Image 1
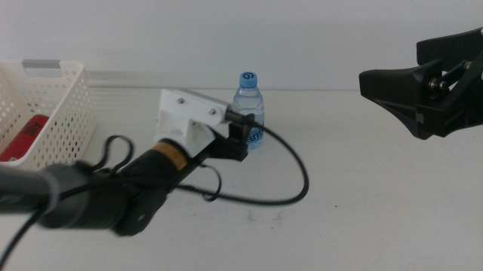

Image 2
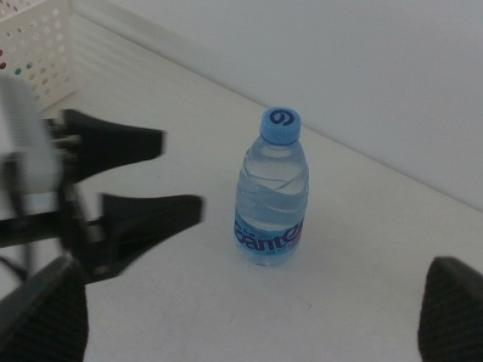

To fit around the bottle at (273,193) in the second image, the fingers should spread 5.9 cm.
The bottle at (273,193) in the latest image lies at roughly 45.0 cm from the camera.
